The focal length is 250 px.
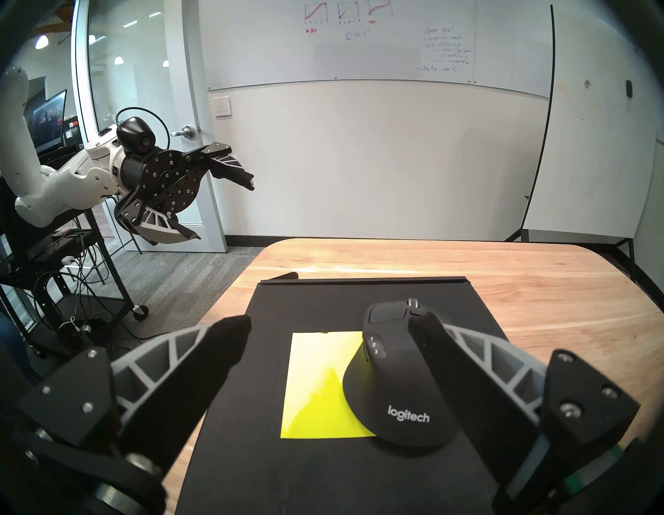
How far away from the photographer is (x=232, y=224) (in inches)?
82.87

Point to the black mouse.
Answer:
(395, 377)

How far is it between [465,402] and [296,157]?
1860 mm

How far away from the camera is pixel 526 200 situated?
5.646 feet

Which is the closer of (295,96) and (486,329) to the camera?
(486,329)

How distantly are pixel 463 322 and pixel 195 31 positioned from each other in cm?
215.9

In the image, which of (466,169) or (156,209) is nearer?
(156,209)

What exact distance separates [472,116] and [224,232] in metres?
2.085

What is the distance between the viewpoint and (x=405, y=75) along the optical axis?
1.450 m

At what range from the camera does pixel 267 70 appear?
150.4 cm

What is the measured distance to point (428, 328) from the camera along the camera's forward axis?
3.56 inches

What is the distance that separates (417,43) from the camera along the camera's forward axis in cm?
134.5

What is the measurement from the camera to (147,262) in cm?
197.8

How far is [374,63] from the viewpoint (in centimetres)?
143.4

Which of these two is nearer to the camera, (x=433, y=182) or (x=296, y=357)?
(x=296, y=357)

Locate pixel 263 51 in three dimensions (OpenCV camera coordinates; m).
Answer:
(-0.416, -1.264, 1.446)

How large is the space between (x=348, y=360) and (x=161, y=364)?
12.5 cm

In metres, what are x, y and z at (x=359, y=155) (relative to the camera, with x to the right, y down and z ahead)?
(0.208, -0.654, 1.722)
